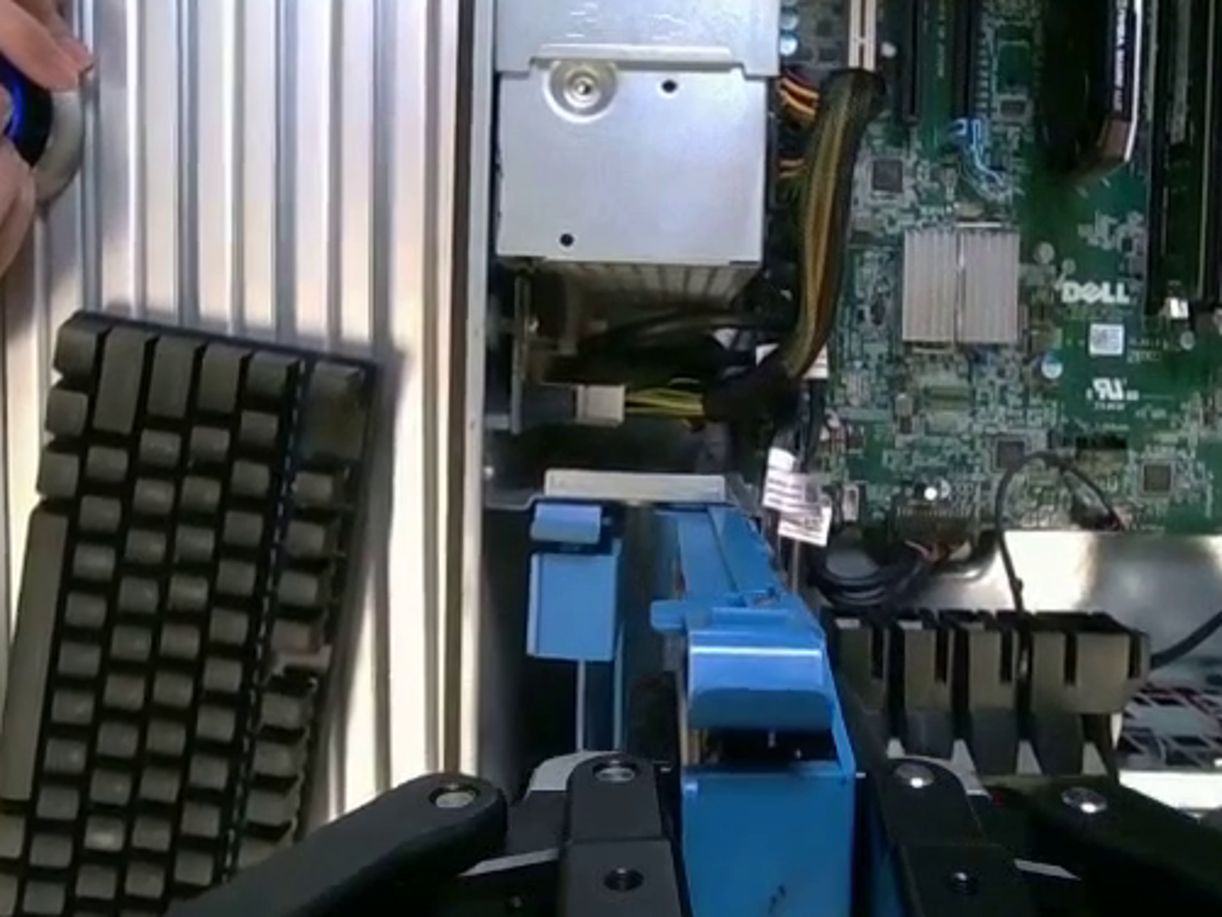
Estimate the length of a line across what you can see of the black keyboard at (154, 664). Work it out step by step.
True size ≈ 12.1 cm
Edge pixels: (14, 644), (323, 689)
Size in pixels = √((323 - 14)² + (689 - 644)²) = 312 px
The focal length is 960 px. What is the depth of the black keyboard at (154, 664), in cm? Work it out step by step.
Distance from the camera = focal length × true size / size in pixels = 960 × 12.1 / 312 = 37.2 cm
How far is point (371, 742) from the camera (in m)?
0.398
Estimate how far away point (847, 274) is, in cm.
37.3
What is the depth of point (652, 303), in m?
0.304
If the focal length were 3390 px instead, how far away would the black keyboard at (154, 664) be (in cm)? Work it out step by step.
Distance from the camera = focal length × true size / size in pixels = 3390 × 12.1 / 312 = 131.5 cm
